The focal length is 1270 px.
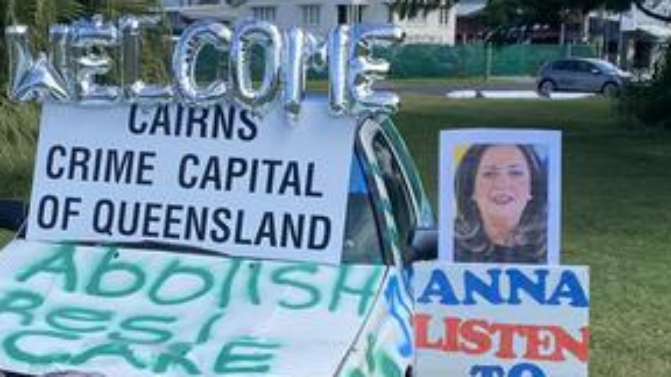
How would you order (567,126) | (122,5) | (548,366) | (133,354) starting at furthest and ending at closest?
(567,126)
(122,5)
(548,366)
(133,354)

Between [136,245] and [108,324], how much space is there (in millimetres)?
727

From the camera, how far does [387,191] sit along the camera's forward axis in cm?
554

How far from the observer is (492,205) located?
517 cm

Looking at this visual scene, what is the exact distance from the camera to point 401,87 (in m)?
49.9

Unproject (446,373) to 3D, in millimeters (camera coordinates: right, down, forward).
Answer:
(428, 719, 4953)

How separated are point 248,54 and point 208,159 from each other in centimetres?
46

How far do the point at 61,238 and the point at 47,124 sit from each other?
0.51 metres

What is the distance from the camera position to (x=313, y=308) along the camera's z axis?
4.47 meters

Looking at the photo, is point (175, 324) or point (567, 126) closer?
point (175, 324)

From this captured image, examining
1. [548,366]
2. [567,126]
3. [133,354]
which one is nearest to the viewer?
[133,354]

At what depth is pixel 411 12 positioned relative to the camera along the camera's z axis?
25866 mm

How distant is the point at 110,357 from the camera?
4007 mm

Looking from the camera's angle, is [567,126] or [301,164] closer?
[301,164]

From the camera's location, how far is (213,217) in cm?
500

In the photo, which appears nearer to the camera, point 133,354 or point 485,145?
point 133,354

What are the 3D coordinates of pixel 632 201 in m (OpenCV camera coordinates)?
(3.35, 0.16, 14.77)

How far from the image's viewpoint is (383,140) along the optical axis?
582 centimetres

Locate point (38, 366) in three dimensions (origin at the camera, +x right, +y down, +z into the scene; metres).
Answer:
(-0.95, 0.57, 3.97)

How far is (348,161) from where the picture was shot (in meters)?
5.04

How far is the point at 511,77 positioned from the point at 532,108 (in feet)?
84.4

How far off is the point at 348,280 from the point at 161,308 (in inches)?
28.1

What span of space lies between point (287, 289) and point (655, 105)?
22.9 metres
